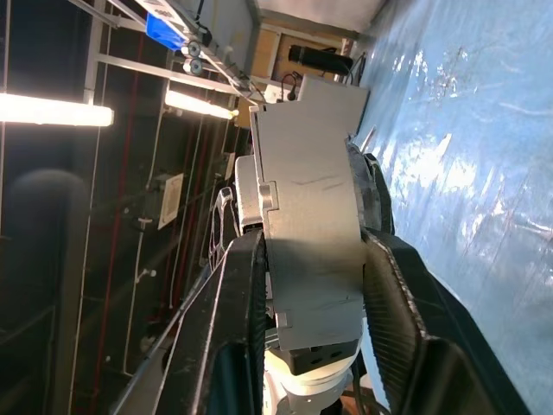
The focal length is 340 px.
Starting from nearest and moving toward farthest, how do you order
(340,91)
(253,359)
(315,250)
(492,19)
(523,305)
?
(253,359) < (315,250) < (523,305) < (492,19) < (340,91)

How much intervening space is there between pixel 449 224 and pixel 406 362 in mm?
259

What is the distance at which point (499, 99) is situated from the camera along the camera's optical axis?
0.27m

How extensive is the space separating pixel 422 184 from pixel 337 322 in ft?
1.02

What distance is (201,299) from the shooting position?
0.07m

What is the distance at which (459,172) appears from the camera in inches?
11.81

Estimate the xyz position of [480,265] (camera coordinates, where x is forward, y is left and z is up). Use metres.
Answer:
(0.234, -0.140, -0.039)

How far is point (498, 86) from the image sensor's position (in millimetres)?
279

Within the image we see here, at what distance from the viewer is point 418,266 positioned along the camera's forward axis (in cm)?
7.1

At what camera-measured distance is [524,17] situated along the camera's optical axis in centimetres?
27.2

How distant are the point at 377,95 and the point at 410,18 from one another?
0.555 feet

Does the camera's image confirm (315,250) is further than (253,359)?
Yes

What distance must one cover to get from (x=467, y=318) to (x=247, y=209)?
0.219ft

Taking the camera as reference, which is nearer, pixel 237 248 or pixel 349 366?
pixel 237 248

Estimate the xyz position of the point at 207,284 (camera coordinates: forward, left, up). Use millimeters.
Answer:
(71, 14, -16)

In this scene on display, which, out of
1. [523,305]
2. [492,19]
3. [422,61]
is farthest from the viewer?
[422,61]

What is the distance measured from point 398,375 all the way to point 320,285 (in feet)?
0.10

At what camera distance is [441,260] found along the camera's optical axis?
0.941ft

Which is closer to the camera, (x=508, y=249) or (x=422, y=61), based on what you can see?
(x=508, y=249)

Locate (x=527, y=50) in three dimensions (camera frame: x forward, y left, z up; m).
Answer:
(0.255, -0.188, 0.119)

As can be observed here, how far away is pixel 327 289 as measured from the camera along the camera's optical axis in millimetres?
92

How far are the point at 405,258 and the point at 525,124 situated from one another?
0.22 metres

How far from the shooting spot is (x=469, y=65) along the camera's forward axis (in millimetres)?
342
